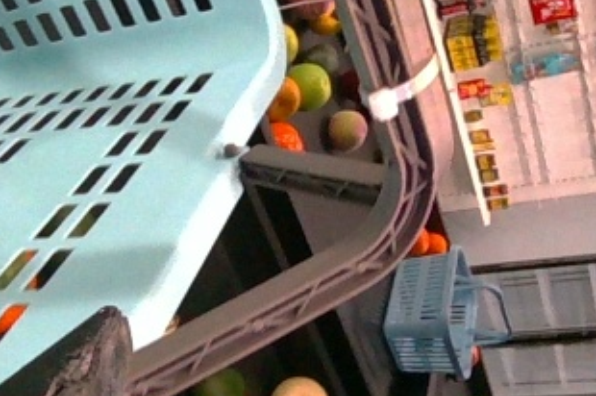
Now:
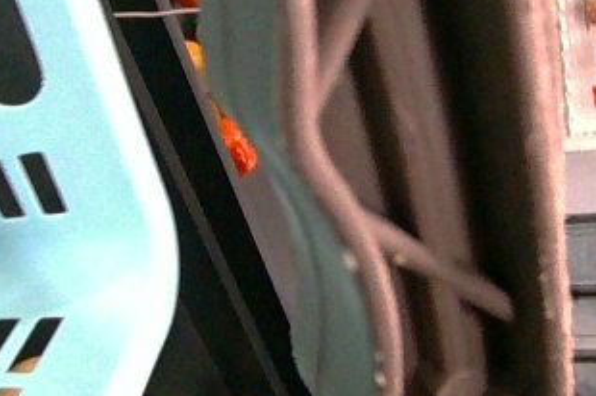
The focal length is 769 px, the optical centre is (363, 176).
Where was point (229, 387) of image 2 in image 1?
[281, 363]
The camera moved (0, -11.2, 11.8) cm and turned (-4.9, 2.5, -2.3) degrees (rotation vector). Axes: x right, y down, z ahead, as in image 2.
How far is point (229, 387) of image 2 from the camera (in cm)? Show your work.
Same point in image 1: (281, 363)
Lens distortion: small
Corrected for the turn = (281, 363) rotated by (4.9, -2.5, 2.3) degrees = (242, 291)
Parallax in y = 291 − 387 = -96 px
Pixels from centre = 291 − 176 = 115 px
Depth = (focal length × move down − pixels from centre × move ahead) / parallax = (769 × (-11.2) − 115 × 11.8) / (-96) = (-8612.8 − 1357) / (-96) = -9969.8 / (-96) = 103.9 cm
